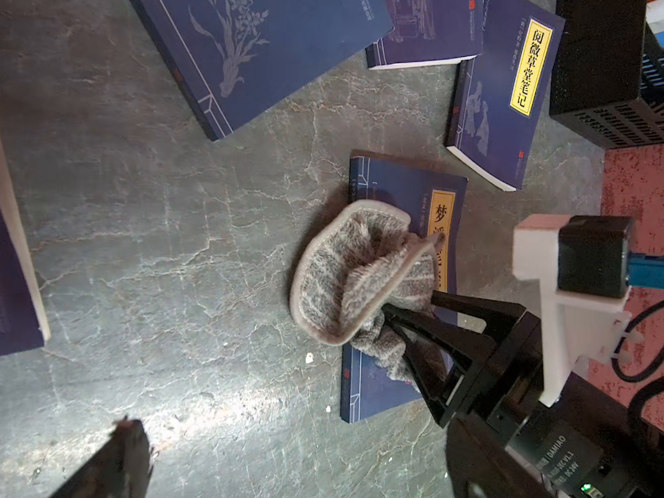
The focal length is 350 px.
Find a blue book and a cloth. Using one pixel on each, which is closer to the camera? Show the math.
Blue book: at (259, 8), depth ≈ 19.1 cm
Cloth: at (365, 265), depth ≈ 25.1 cm
Comparison: 19.1 < 25.1
Closer: blue book
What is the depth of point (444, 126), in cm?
32.9
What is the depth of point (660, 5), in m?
0.39
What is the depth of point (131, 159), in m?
0.17
